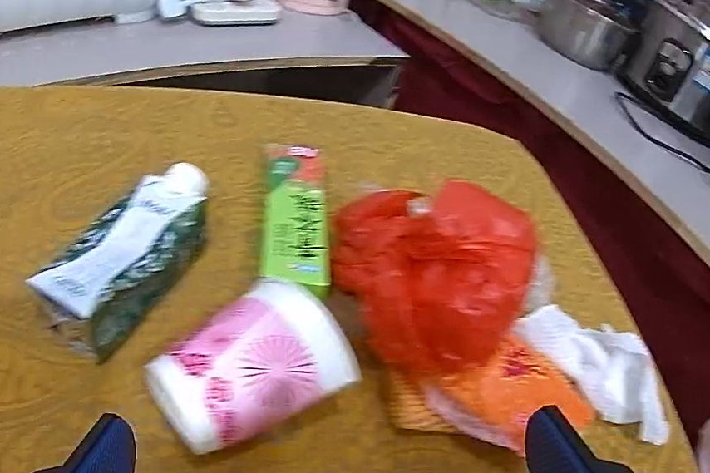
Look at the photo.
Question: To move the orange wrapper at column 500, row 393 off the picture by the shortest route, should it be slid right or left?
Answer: Right

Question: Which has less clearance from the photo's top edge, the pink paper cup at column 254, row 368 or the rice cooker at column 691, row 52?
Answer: The rice cooker

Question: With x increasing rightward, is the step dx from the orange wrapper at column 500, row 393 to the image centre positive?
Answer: No

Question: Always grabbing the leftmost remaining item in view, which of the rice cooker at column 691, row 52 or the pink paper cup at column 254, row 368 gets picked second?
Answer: The rice cooker

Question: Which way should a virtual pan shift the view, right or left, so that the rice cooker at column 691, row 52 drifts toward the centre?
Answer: Right

